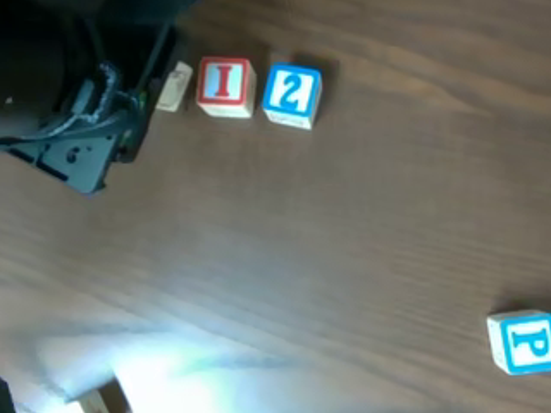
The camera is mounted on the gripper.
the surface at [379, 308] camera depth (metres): 0.35
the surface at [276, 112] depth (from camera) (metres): 0.34
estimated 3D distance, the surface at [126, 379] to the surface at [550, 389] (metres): 0.26
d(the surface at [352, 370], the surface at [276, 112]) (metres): 0.16
